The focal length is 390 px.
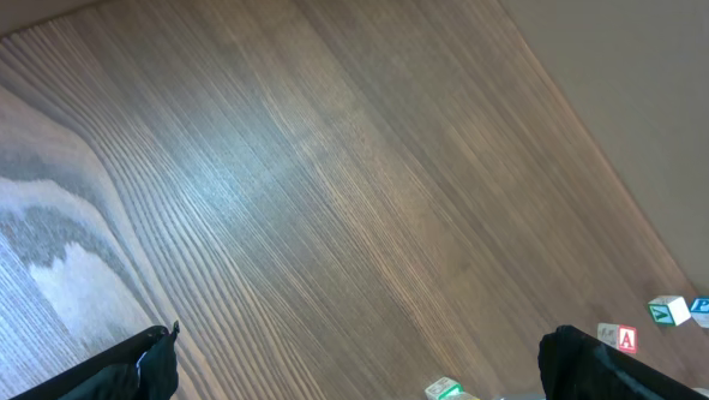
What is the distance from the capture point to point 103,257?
1.215ft

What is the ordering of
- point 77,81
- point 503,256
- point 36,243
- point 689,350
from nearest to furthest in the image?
point 36,243, point 77,81, point 503,256, point 689,350

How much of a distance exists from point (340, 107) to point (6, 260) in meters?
0.353

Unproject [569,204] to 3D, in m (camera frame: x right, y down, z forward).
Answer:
(0.292, 0.007, 0.518)

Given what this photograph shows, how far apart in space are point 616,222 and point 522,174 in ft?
0.528

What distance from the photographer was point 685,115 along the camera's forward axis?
44.5cm

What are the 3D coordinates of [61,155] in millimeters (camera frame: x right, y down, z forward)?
(-281, -43, 380)

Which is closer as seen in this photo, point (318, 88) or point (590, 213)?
point (318, 88)

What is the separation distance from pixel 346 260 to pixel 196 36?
29.7 centimetres

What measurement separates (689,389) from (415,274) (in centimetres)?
38.7

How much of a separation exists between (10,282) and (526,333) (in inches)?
21.02

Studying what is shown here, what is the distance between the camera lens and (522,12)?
543 mm

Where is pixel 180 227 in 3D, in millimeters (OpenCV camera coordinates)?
(-173, 28, 392)

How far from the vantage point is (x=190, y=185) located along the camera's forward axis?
40.3 centimetres

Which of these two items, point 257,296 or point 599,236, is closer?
point 257,296

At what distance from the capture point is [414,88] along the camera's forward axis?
494 mm

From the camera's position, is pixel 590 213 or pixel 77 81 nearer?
pixel 77 81

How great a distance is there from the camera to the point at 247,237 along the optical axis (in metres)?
0.406

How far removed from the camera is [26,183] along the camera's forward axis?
0.368 m

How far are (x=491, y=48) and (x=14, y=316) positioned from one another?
611mm

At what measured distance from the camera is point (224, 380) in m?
0.374

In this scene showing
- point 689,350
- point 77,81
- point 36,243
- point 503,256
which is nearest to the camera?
point 36,243

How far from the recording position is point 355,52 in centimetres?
48.3
